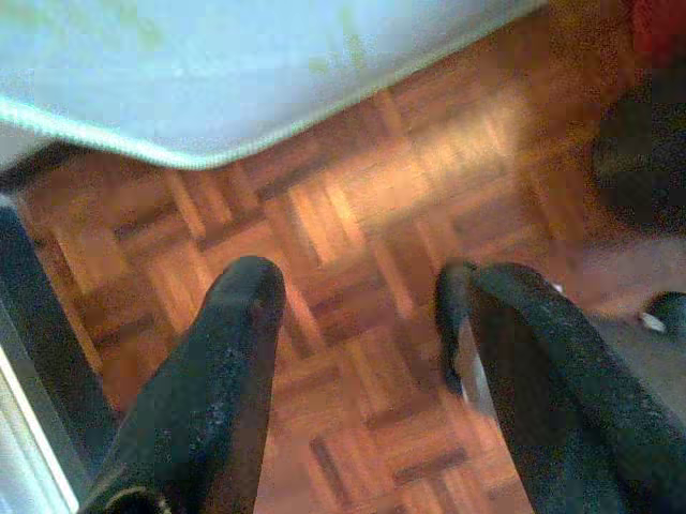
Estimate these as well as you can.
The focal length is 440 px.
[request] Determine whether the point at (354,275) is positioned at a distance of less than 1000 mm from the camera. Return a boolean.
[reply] True
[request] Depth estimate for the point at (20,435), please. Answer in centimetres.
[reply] Approximately 73.3 cm
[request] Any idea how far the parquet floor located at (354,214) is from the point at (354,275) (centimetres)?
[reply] Approximately 9.1 cm
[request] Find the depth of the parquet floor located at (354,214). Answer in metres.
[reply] Approximately 0.643 m
